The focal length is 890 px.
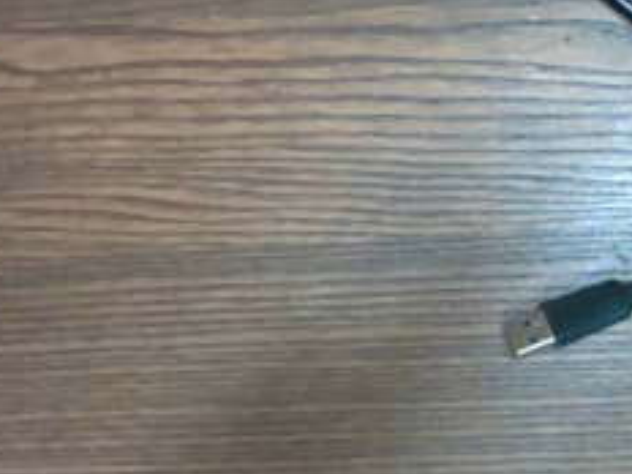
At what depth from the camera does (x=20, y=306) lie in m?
0.305

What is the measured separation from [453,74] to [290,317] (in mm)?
92

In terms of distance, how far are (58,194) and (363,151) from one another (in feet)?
0.317

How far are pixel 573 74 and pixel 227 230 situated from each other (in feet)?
0.393

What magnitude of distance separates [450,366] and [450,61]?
9.7 centimetres

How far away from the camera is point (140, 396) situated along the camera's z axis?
0.296 m

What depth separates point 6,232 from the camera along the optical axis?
30.7cm

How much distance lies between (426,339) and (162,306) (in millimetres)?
84

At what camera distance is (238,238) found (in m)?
0.293

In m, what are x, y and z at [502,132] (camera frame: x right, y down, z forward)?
(0.059, -0.033, 0.278)

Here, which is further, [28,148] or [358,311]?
[28,148]

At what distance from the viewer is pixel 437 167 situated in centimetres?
28.2

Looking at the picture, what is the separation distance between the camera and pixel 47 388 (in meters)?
0.302

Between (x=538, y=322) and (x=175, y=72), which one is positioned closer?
(x=538, y=322)

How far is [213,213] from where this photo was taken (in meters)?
0.295

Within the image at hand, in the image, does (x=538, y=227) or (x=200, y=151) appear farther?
(x=200, y=151)

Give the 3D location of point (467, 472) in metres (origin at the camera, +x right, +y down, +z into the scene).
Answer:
(0.047, 0.074, 0.274)

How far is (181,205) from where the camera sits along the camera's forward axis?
29.7cm

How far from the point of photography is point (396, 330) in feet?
0.922

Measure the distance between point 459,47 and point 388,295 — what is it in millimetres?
82

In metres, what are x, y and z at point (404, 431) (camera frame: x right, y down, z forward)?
(0.028, 0.062, 0.278)
